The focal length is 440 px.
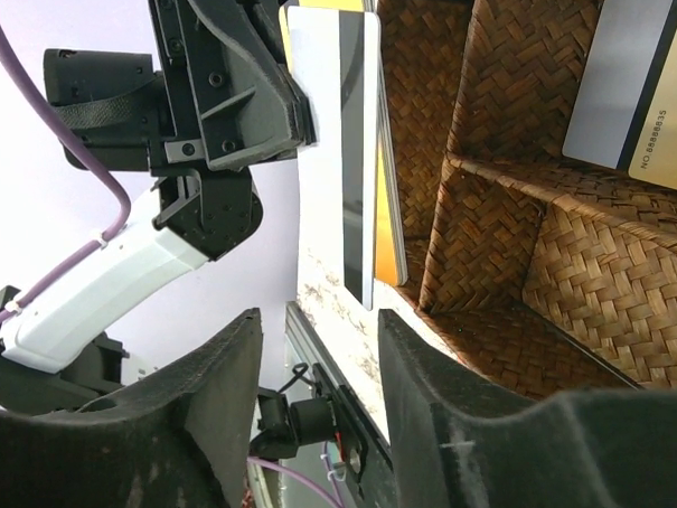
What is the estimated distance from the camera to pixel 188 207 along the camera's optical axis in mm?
308

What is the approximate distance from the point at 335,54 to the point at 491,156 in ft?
0.483

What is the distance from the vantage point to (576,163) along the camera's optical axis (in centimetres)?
24.0

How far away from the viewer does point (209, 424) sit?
86 mm

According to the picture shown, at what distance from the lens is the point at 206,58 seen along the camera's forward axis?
0.640 ft

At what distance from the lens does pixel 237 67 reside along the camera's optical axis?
7.13 inches

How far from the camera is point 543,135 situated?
24.7cm

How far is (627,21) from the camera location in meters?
0.211

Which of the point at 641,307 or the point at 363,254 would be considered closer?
the point at 363,254

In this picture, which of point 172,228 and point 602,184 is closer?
point 602,184

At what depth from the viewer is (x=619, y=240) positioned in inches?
8.85

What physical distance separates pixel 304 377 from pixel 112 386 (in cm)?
35.9

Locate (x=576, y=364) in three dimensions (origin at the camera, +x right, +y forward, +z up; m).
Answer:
(0.129, 0.235, -0.060)

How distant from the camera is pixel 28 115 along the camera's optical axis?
24.99 inches

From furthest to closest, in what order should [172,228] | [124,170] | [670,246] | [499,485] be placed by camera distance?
[172,228], [124,170], [670,246], [499,485]

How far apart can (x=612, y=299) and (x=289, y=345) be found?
0.724 metres

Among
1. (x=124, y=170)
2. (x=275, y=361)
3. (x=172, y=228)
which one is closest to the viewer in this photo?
(x=124, y=170)

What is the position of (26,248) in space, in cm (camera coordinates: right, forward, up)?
(-50.0, 69.1, 0.8)

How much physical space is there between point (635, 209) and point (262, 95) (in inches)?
5.54

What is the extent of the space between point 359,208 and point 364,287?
0.081 ft

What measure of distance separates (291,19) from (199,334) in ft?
2.578

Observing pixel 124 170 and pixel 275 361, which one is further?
pixel 275 361

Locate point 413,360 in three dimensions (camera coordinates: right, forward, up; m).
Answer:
(0.016, 0.094, -0.023)
